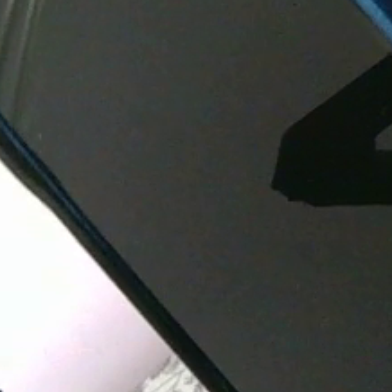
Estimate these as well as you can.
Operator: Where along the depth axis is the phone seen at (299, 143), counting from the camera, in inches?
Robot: Its depth is about 4.1 in.
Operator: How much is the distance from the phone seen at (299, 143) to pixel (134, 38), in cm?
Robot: ~2.8 cm
